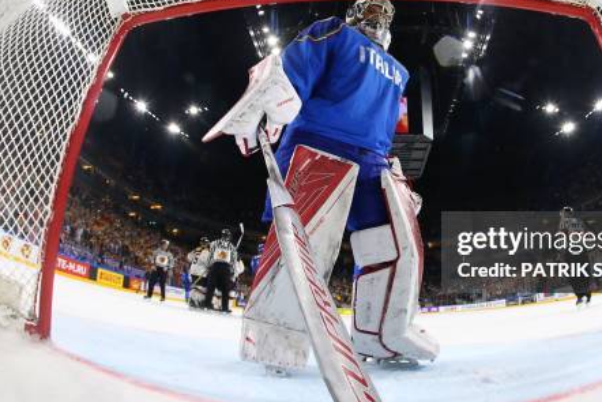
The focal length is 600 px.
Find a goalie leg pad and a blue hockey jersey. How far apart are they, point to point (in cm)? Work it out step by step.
Goalie leg pad: pixel (273, 277), depth ~ 194.4 cm
Blue hockey jersey: pixel (345, 85), depth ~ 219.0 cm
Gap across the image ~ 69.2 cm
Depth gap = 219.0 - 194.4 = 24.6 cm
Distance = sqrt(gap across the image**2 + depth gap**2) = sqrt(69.2**2 + 24.6**2) = 73.4 cm
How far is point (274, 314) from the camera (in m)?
1.919
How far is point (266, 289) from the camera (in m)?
1.940
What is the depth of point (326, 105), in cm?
218.8
